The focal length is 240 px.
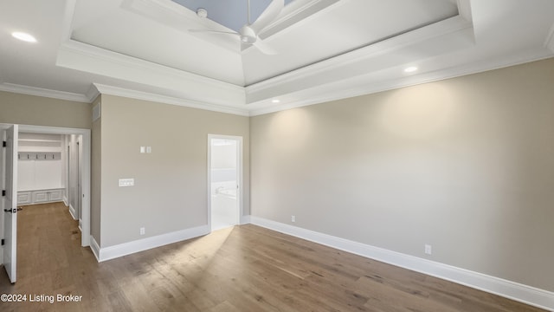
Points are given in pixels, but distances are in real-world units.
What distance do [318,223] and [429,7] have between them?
3.68 m

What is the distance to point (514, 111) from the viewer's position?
2.77 meters

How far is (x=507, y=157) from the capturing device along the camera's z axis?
2.81 meters

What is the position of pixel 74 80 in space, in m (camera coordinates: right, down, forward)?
(-3.02, -1.13, 3.55)

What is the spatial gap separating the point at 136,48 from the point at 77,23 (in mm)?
722

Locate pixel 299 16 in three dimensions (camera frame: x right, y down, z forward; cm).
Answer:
(29, -177, 304)

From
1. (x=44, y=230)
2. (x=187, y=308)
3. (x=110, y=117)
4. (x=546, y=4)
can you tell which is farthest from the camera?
(x=44, y=230)

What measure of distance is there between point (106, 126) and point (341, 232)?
437 centimetres

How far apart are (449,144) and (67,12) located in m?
4.37

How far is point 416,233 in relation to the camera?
345 centimetres

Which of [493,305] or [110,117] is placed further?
[110,117]

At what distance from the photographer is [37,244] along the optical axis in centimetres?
445

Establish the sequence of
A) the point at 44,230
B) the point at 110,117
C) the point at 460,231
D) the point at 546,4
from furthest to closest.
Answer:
the point at 44,230 > the point at 110,117 > the point at 460,231 > the point at 546,4

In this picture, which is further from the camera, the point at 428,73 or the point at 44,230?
the point at 44,230

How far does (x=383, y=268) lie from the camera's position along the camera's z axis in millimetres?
3543

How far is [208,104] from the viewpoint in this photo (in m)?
5.13

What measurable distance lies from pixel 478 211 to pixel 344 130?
216 centimetres

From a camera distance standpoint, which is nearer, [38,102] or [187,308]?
[187,308]

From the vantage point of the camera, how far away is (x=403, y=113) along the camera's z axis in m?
3.57

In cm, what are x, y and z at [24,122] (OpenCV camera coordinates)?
(-407, -54, 384)

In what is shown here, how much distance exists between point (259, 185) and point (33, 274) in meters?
4.01

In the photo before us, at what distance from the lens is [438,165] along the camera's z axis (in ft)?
10.8

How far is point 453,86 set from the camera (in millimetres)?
3158
